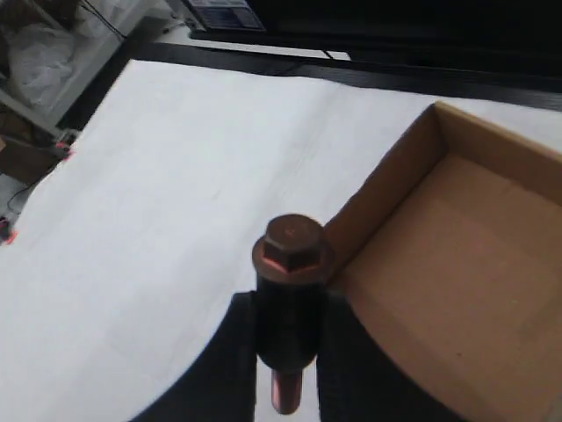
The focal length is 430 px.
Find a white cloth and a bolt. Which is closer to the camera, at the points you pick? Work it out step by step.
White cloth: pixel (124, 268), depth: about 43.9 cm
Bolt: pixel (293, 239), depth: about 9.8 cm
Depths: 9.8 < 43.9
Closer: bolt
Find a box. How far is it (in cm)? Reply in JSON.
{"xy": [448, 239], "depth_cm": 28.4}
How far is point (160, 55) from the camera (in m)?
0.65
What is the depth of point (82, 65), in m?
2.29
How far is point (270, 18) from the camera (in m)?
0.52
